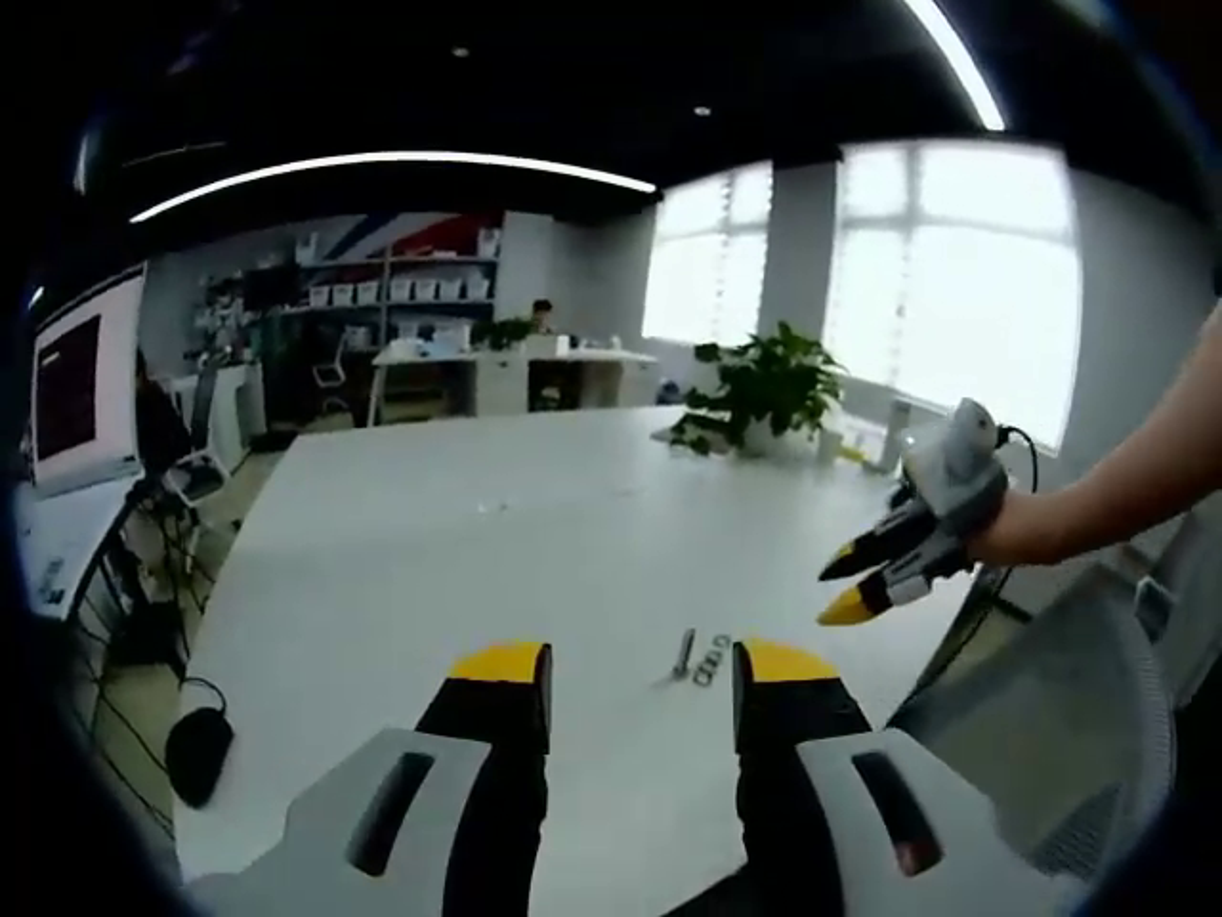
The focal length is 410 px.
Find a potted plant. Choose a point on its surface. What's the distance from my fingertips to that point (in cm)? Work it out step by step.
Where the fingertips would meet: pixel (629, 621), depth ≈ 12.4 cm
Potted plant: pixel (778, 386), depth ≈ 94.8 cm
Ahead = object depth − fingertip depth = 94.8 − 12.4 = 82.4 cm
Right of the fingertips ≈ 35.0 cm
Down from the fingertips ≈ -24.6 cm
Total distance = √(ahead² + right² + down²) = √(82.4² + 35.0² + (-24.6)²) = 92.8 cm
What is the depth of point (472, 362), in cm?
298.1
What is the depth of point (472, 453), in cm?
84.9
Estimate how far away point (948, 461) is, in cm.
20.6
